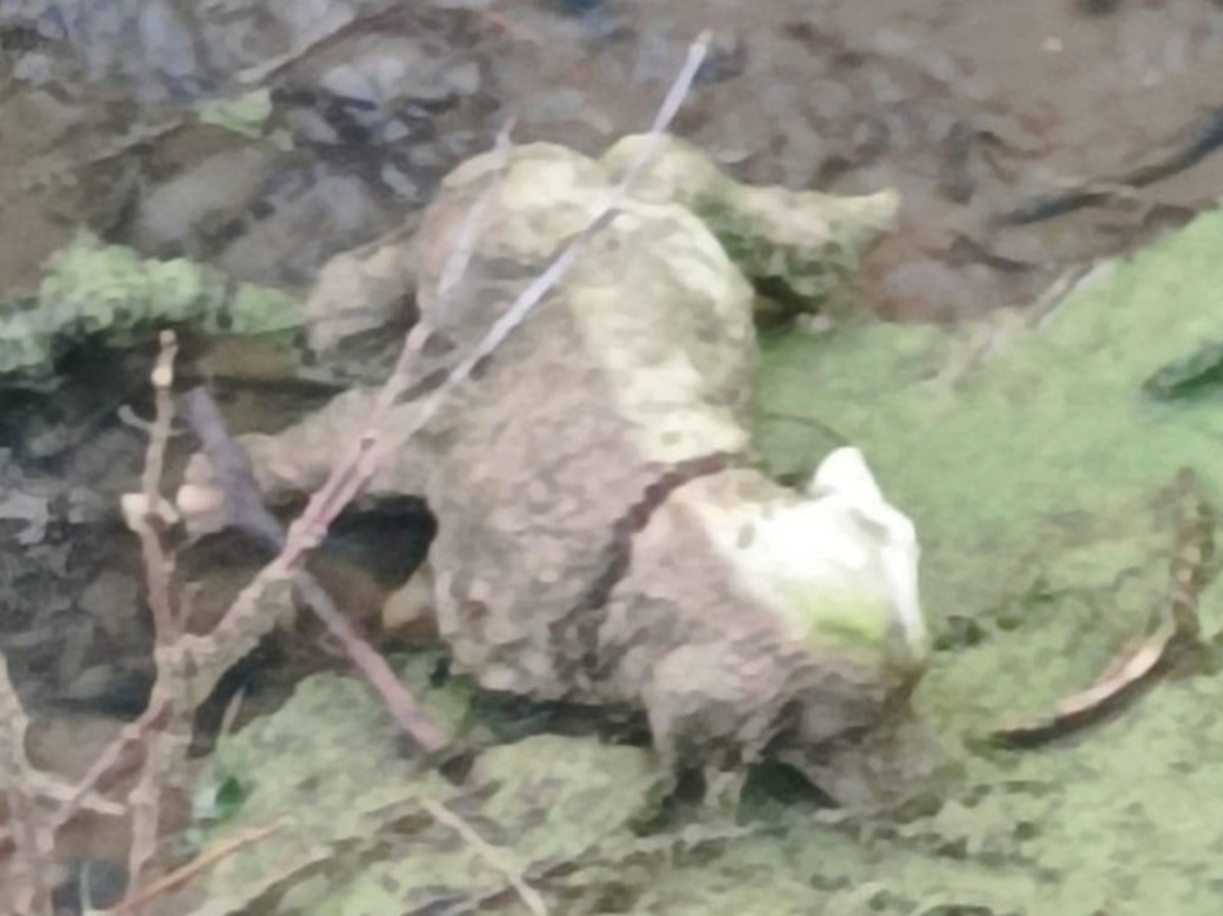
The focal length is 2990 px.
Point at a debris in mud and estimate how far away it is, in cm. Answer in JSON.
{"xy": [1142, 647], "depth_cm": 114.9}
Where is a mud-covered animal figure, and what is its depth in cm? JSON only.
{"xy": [632, 460], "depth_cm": 114.0}
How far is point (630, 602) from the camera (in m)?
1.114
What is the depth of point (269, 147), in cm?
148.6
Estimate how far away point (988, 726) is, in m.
1.139
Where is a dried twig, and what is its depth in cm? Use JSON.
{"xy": [162, 622], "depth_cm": 95.7}
